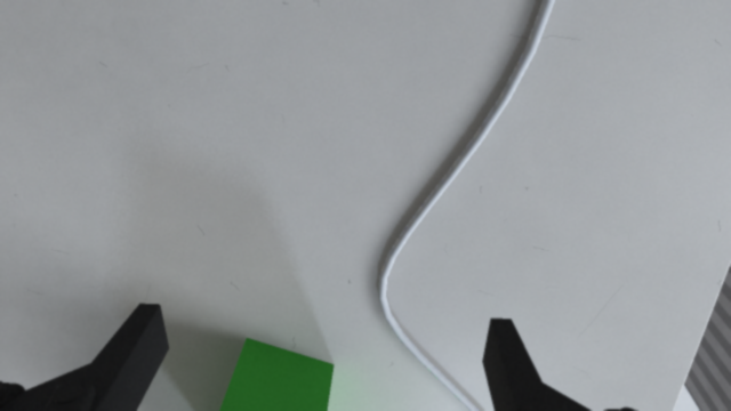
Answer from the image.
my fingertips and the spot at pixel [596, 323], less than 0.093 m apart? No
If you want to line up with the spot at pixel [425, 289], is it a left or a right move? Right
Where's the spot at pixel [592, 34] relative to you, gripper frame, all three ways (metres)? Right by 0.083 m, up by 0.061 m, forward by 0.078 m
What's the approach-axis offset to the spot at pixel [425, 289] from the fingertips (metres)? 0.083 m
